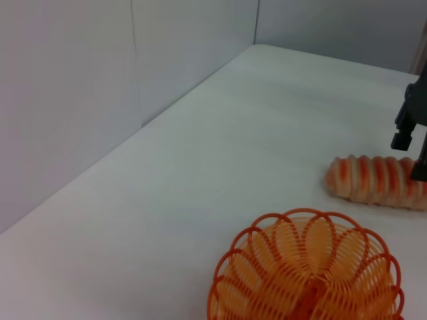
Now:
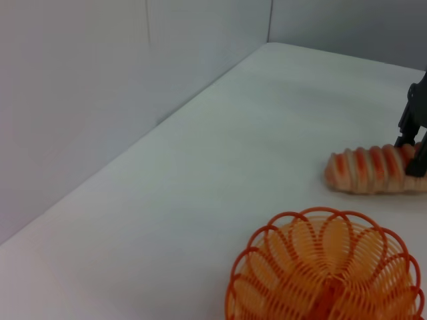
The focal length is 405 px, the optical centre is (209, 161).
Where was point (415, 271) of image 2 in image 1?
[396, 270]
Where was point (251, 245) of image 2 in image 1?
[235, 246]
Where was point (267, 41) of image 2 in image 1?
[253, 42]
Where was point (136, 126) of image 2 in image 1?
[122, 126]
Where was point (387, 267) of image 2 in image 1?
[368, 267]
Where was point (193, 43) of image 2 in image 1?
[180, 44]
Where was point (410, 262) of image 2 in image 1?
[391, 262]
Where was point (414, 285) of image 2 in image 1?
[395, 284]
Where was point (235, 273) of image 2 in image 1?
[218, 274]
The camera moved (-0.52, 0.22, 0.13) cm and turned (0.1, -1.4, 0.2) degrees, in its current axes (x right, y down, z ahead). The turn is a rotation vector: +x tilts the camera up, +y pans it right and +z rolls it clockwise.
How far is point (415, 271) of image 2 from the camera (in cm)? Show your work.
In image 1: (396, 270)
Lens distortion: small
Corrected for the turn = (396, 270) rotated by (-0.1, 1.4, -0.2) degrees = (409, 271)
Shift in x = 409 - 415 = -6 px, too small to triangulate
Estimated depth ≈ 39.5 cm
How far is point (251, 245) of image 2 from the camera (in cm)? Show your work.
In image 1: (235, 246)
Lens distortion: small
Corrected for the turn = (235, 246) rotated by (-0.1, 1.4, -0.2) degrees = (245, 247)
Shift in x = 245 - 251 = -6 px, too small to triangulate
Estimated depth ≈ 40.9 cm
